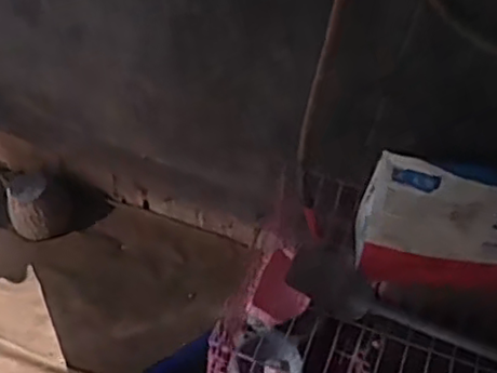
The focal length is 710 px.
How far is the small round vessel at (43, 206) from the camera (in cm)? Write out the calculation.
Endpoints: (6, 207), (74, 207)
Real span ~ 14.8 cm
Apparent span = 74 - 6 = 68 px
Distance from the camera = focal length * real span / apparent span = 710 * 14.8 / 68 = 154.5 cm
